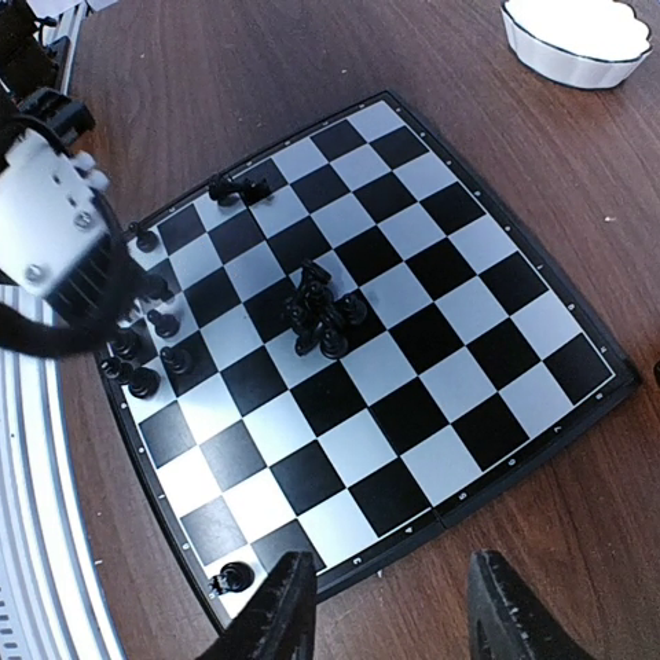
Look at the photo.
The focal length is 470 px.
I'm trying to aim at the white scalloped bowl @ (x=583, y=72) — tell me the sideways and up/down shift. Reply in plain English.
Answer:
The in-plane displacement between the gripper axis and the white scalloped bowl @ (x=583, y=72) amounts to 16.1 cm right and 14.9 cm up.
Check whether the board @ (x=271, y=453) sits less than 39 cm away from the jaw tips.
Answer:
Yes.
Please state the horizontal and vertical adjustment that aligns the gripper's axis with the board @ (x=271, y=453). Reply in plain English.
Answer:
To center the board @ (x=271, y=453) on the tool axis, the gripper moves 6.3 cm left and 7.4 cm down.
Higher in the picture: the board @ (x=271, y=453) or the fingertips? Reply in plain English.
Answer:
In the picture, the board @ (x=271, y=453) appears higher than the fingertips.
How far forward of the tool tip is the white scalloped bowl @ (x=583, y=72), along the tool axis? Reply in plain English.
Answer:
For the fingertips to be even with the white scalloped bowl @ (x=583, y=72), the arm must advance 31.5 cm.
